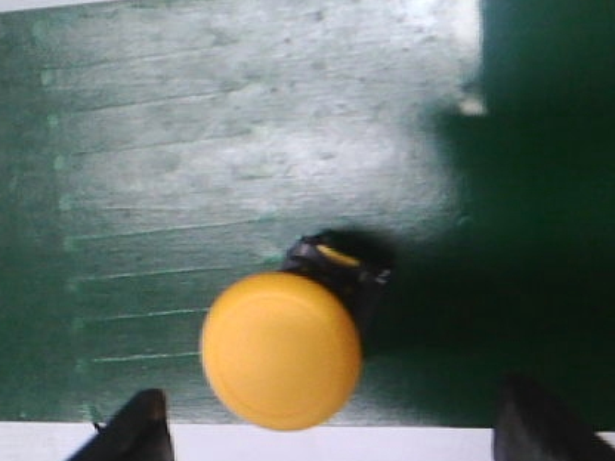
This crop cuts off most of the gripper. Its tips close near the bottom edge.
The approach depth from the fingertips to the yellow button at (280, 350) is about 0.061 m.
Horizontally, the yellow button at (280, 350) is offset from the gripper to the left.
